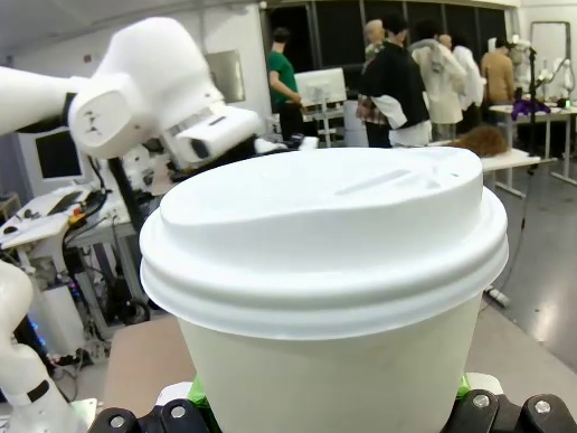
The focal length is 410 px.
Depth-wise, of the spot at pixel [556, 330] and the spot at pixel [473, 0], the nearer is the spot at pixel [556, 330].
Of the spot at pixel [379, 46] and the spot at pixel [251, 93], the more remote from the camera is the spot at pixel [251, 93].
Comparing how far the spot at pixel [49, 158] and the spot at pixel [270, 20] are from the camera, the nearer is the spot at pixel [49, 158].
